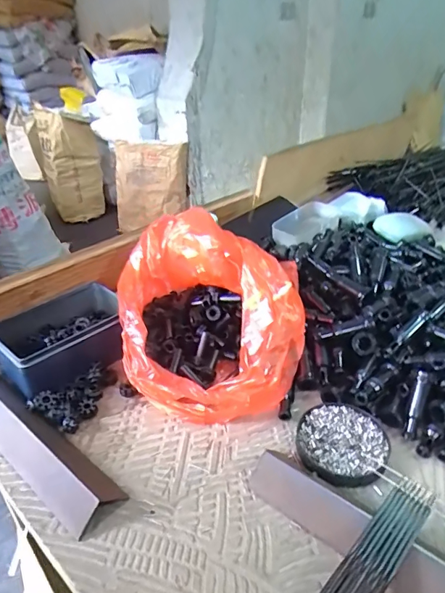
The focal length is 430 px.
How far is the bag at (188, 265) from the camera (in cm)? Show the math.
Opposite edges: (199, 206), (199, 423)
Real span ~ 23.9 cm
Span in the image = 423 - 206 = 217 px
Depth = focal length * real span / span in the image = 430 * 23.9 / 217 = 47.4 cm
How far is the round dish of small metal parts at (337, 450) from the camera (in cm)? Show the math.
Opposite edges: (296, 446), (391, 446)
Real span ~ 8.9 cm
Span in the image = 391 - 296 = 95 px
Depth = focal length * real span / span in the image = 430 * 8.9 / 95 = 40.3 cm
